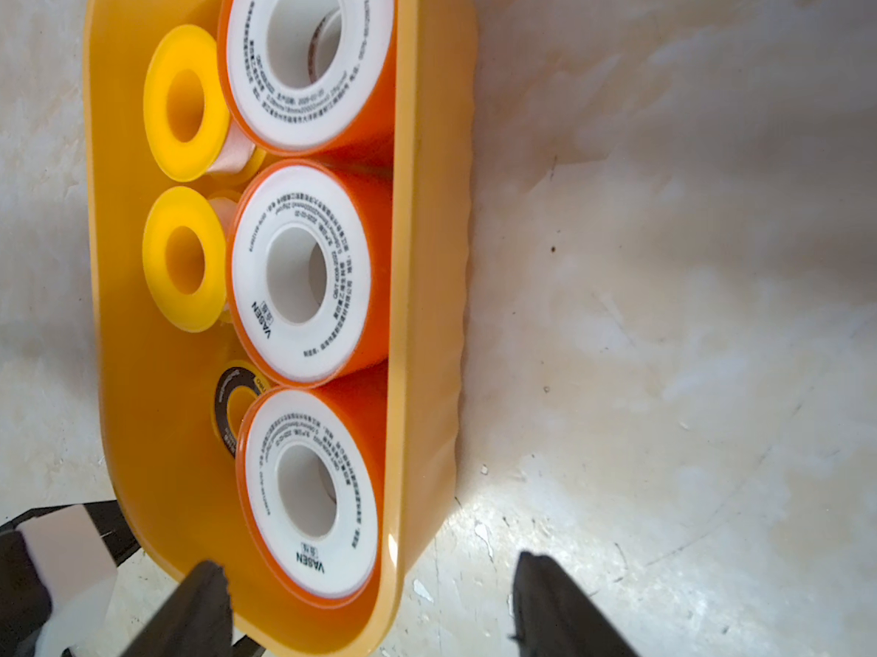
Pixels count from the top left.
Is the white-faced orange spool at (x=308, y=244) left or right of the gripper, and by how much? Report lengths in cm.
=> left 2.5 cm
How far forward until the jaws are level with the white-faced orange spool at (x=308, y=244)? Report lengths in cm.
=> around 10.6 cm
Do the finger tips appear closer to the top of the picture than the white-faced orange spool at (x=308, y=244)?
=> no
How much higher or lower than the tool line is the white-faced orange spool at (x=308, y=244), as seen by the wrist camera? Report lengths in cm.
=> up 2.7 cm
